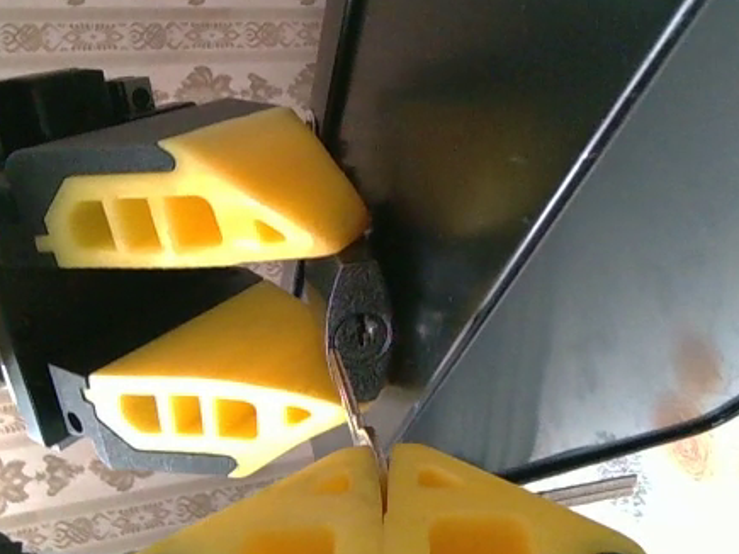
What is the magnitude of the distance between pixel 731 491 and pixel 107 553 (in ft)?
2.348

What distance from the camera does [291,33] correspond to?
2.657ft

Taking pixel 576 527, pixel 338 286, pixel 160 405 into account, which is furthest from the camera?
pixel 160 405

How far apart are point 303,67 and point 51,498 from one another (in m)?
0.585

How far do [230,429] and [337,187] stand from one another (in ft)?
0.194

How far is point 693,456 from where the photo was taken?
0.307 m

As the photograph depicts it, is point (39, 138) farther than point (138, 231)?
Yes

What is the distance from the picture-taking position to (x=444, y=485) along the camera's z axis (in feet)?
0.265

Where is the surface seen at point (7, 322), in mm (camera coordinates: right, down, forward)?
(-83, 10, 153)

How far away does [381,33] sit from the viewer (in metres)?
0.119

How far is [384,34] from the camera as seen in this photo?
118 mm

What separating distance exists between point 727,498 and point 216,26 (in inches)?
28.32

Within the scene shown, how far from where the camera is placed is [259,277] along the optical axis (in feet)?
0.625

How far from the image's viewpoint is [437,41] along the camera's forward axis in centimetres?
10.3

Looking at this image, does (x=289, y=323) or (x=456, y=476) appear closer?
(x=456, y=476)

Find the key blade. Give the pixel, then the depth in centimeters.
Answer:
[349, 405], 12.7 centimeters

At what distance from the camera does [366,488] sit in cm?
7.9

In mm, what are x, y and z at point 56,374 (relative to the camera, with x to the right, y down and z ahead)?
(-74, 23, 159)
